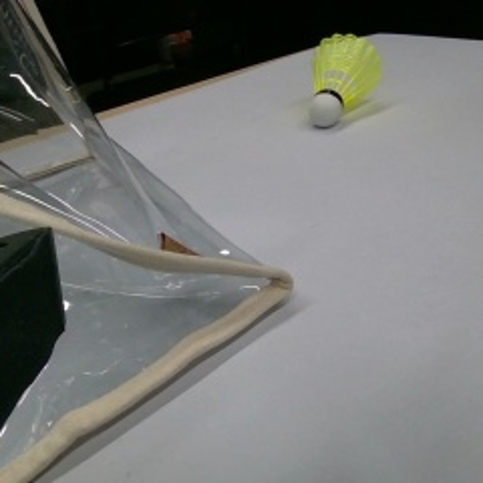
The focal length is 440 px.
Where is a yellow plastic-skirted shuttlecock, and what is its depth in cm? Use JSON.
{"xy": [347, 61], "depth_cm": 37.0}
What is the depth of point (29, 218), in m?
0.149
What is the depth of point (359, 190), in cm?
27.6
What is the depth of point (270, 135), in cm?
36.6
